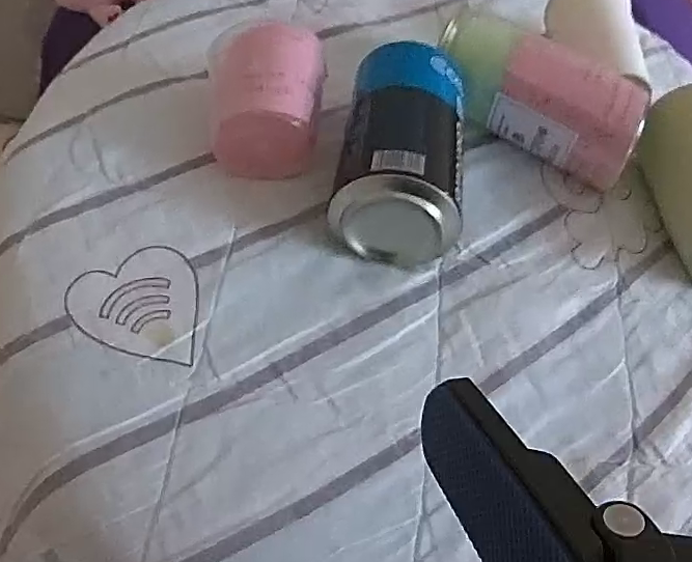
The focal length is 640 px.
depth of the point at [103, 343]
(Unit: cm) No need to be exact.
27 cm
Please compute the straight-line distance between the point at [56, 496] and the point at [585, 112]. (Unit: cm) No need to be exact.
33 cm
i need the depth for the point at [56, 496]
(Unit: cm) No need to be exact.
24 cm
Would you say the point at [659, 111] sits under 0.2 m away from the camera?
no
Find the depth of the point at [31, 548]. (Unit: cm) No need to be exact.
26 cm
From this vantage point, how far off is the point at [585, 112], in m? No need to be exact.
0.34 m
